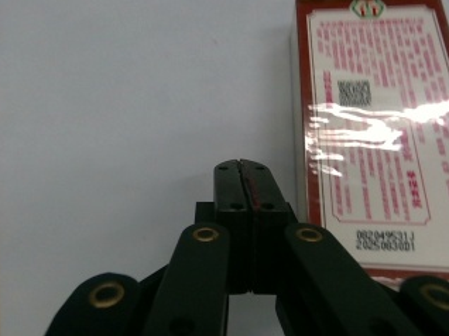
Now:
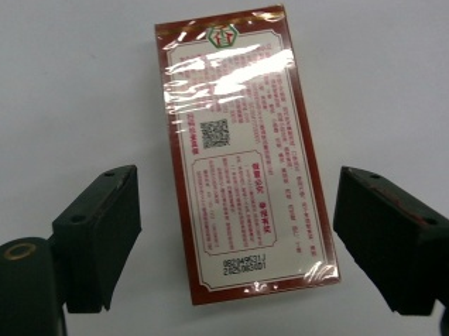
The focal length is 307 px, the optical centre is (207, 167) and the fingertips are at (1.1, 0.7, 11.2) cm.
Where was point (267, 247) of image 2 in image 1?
[417, 225]
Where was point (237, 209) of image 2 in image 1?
[378, 174]
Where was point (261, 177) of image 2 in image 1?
[410, 144]
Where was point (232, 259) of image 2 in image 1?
[368, 230]
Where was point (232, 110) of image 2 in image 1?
[375, 74]
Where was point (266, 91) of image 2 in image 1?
[416, 59]
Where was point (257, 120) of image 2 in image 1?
[406, 86]
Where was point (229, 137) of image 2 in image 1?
[371, 99]
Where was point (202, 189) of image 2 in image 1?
[335, 146]
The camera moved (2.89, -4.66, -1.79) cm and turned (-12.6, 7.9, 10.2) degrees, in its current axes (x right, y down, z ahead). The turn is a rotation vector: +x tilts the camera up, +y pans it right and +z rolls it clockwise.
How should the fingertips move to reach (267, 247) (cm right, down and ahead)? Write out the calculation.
In image 1: (417, 225)
Lens distortion: small
Without the rotation = (417, 225) rotated by (12.6, -7.9, -10.2) degrees = (360, 124)
Disparity in y = 124 - 247 = -123 px
Pixels from centre = 124 - 167 = -43 px
Depth = (focal length * move down - pixels from centre * move ahead) / disparity = (307 * (-4.66) - (-43) * (-1.79)) / (-123) = (-1430.62 - 76.97) / (-123) = -1507.59 / (-123) = 12.3 cm
Right of the camera = (x - centre x) * depth / focal length = (267 - 207) * 12.3 / 307 = 2.4 cm
Down from the camera = (y - centre y) * depth / focal length = (247 - 167) * 12.3 / 307 = 3.2 cm
Offset = (right, down, depth) - fingertips = (2.4, 3.2, 12.3) - (1.1, 0.7, 11.2) = (1.3, 2.5, 1.1) cm
Between the fingers? no
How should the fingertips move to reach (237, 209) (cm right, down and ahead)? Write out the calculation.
In image 1: (378, 174)
Lens distortion: small
Without the rotation = (378, 174) rotated by (12.6, -7.9, -10.2) degrees = (323, 82)
Disparity in y = 82 - 209 = -127 px
Pixels from centre = 82 - 167 = -85 px
Depth = (focal length * move down - pixels from centre * move ahead) / disparity = (307 * (-4.66) - (-85) * (-1.79)) / (-127) = (-1430.62 - 152.15) / (-127) = -1582.77 / (-127) = 12.5 cm
Right of the camera = (x - centre x) * depth / focal length = (237 - 207) * 12.5 / 307 = 1.2 cm
Down from the camera = (y - centre y) * depth / focal length = (209 - 167) * 12.5 / 307 = 1.7 cm
Offset = (right, down, depth) - fingertips = (1.2, 1.7, 12.5) - (1.1, 0.7, 11.2) = (0.1, 1.0, 1.3) cm
Between the fingers? maybe
